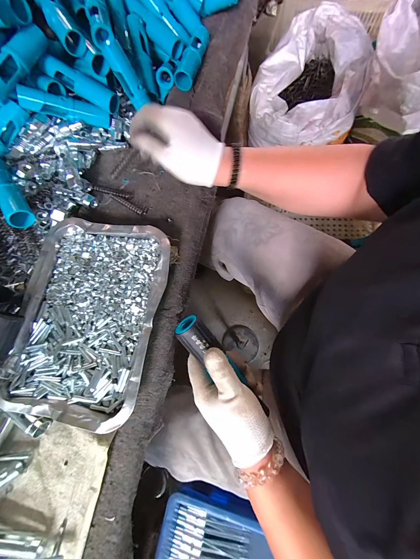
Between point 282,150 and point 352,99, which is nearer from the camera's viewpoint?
point 282,150

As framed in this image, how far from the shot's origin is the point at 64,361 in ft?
0.934

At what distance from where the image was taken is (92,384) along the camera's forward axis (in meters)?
0.273

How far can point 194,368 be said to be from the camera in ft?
0.908

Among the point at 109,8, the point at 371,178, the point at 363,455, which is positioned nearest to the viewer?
the point at 363,455

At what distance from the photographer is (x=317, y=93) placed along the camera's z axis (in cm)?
81.5

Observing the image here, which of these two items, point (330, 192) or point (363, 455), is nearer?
point (363, 455)

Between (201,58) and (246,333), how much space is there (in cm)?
74.8

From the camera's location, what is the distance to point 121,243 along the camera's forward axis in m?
0.328

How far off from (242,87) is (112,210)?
0.509 meters

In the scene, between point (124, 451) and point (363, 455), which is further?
point (124, 451)

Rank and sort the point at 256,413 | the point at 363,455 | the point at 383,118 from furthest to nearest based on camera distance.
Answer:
the point at 383,118, the point at 256,413, the point at 363,455

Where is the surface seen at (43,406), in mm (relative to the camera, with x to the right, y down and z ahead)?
(-198, 150, 268)

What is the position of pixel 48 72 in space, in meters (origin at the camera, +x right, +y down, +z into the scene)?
(-0.253, -0.325, 0.354)

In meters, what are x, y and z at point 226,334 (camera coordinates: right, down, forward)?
(0.060, 0.205, 0.839)

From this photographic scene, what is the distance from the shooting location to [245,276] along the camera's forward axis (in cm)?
52.1

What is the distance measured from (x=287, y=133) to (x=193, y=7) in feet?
1.078

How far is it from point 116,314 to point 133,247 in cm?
9.6

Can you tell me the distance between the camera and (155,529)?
52.1 cm

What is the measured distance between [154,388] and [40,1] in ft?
1.847

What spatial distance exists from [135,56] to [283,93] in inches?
26.17

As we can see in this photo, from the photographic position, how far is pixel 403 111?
556mm

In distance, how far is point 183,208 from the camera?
34.8 centimetres
